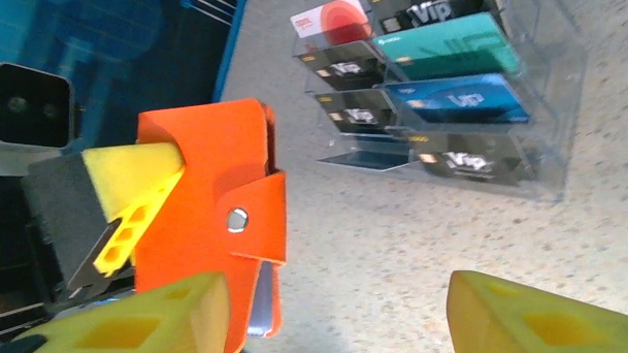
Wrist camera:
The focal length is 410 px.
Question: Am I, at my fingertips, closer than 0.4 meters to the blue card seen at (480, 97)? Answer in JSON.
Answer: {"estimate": true}

